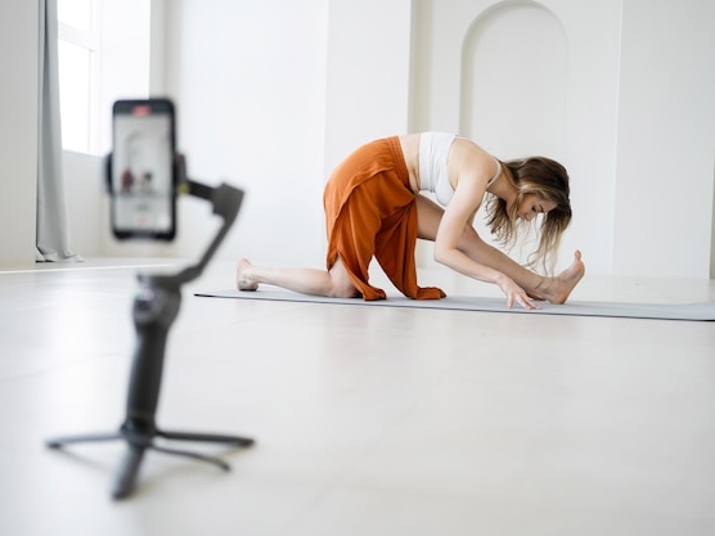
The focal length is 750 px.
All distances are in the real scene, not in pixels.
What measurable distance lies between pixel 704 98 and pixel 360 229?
4.57 meters

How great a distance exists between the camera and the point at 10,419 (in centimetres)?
85

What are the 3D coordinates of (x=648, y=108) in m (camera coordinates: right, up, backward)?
(2.35, 1.29, -6.00)

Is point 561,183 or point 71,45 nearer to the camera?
point 561,183

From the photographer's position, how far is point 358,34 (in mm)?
6414

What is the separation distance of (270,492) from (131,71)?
22.6 feet

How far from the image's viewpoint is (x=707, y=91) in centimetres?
588

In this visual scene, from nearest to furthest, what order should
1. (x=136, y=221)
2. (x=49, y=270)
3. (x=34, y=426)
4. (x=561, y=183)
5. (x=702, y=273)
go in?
(x=136, y=221) → (x=34, y=426) → (x=561, y=183) → (x=49, y=270) → (x=702, y=273)

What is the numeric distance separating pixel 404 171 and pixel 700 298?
1.64 m

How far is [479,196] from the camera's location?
2.24 metres

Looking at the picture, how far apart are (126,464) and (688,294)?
3.39 metres

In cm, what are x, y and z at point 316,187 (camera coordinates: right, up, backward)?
(-37, 74, -681)

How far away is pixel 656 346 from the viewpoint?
62.6 inches

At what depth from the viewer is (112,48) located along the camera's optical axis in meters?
6.80

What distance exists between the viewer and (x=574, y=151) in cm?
627

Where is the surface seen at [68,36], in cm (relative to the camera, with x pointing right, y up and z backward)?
(-237, 190, -616)

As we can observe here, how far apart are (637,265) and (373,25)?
2988 mm

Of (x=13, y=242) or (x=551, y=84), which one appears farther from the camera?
(x=551, y=84)

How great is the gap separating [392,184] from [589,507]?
191 centimetres

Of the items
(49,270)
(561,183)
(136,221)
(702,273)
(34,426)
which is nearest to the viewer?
(136,221)

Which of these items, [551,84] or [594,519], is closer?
[594,519]

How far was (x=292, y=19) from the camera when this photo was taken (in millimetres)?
6898

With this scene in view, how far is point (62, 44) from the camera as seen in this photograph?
6.12m
